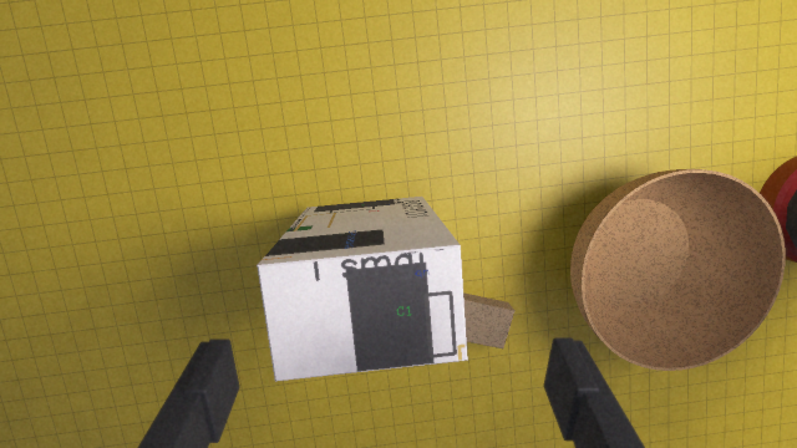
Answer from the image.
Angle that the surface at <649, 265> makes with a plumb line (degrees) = 90
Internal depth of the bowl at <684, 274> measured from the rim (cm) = 6
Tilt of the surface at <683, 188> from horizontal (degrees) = 57
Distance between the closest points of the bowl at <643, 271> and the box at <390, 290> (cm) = 10
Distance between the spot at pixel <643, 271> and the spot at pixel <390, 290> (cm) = 26
